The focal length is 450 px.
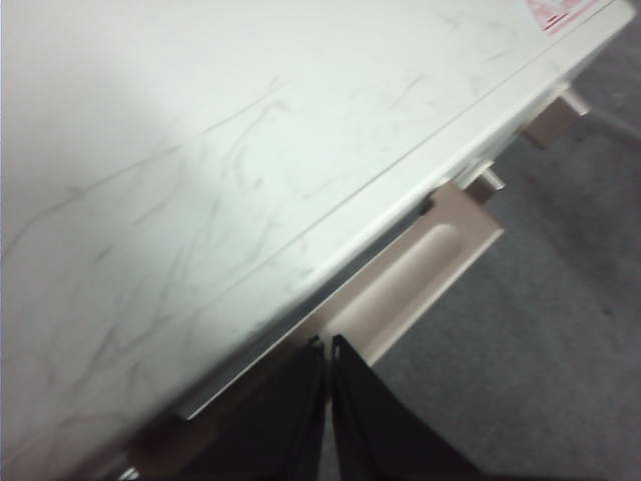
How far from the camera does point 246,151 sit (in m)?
0.135

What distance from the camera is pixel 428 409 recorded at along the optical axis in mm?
324

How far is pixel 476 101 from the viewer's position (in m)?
0.164

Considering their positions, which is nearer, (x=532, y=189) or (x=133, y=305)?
(x=133, y=305)

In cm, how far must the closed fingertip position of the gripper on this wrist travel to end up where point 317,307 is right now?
1.5

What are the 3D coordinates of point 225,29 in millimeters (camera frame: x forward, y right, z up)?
(152, -34, 70)

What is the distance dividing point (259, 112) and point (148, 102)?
0.106ft

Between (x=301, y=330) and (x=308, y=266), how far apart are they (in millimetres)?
19

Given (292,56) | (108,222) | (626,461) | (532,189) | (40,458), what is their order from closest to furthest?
(40,458)
(108,222)
(292,56)
(626,461)
(532,189)

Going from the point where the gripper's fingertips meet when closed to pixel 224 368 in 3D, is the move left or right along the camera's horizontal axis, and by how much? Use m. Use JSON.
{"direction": "left", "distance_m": 0.027}

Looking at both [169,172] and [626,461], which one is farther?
[626,461]

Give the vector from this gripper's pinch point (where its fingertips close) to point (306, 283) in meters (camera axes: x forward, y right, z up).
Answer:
(0.000, -0.007, 0.018)

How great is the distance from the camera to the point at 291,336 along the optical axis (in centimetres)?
12.9

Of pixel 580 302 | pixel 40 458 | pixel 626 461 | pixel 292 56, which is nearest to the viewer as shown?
pixel 40 458

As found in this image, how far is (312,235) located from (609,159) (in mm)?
455

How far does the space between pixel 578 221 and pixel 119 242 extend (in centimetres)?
42.1

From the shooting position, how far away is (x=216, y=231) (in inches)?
4.83

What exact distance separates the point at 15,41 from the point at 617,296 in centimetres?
44.8

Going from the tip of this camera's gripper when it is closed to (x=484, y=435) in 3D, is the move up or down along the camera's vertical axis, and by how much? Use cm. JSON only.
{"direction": "down", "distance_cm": 10.9}

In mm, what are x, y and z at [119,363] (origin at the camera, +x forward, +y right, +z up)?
(105, -48, -28)

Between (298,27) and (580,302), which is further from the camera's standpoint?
(580,302)

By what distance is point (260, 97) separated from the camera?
5.65 inches

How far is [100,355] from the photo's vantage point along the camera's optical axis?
0.344 ft

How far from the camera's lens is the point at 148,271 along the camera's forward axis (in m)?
0.115

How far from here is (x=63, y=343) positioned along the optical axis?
0.104 metres

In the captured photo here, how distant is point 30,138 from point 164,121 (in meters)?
0.034

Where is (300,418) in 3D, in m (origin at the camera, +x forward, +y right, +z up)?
(0.082, -0.005, -0.032)
